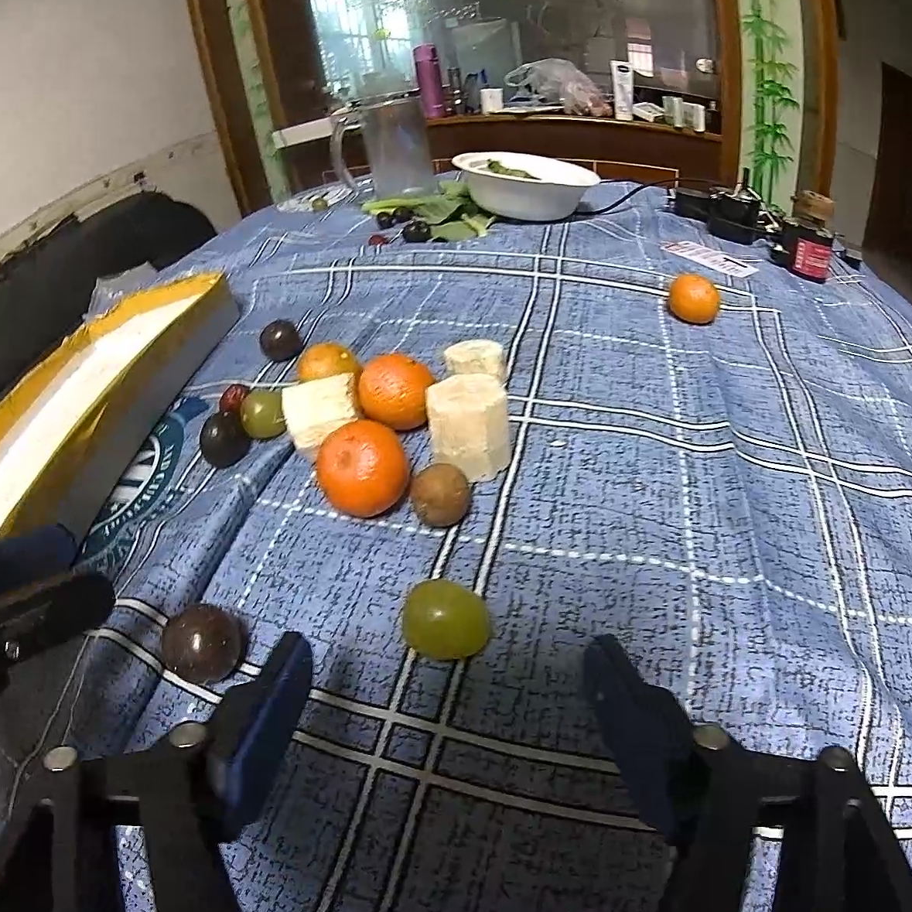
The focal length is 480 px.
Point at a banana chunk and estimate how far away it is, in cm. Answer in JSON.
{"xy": [468, 407], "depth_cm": 17.2}
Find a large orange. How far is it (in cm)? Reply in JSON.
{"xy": [360, 463], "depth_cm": 16.7}
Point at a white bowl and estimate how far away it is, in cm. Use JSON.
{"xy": [558, 187], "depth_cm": 36.1}
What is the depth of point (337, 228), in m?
0.47
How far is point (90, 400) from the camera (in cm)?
29.8
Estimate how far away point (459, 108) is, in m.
0.92
